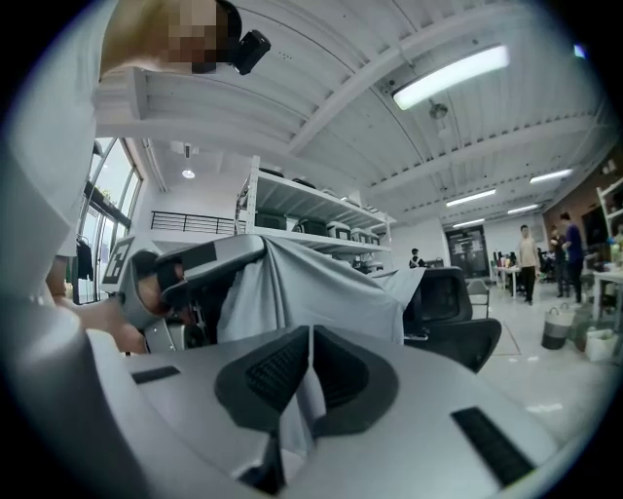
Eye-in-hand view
> How far off is the spot at column 415, row 187 from whoever took this picture?
around 2.7 m
> Could you estimate how far the spot at column 220, row 179 is from the camera?
around 5.2 m
> How much distance separates the camera from the spot at column 366, row 226?
around 2.3 m
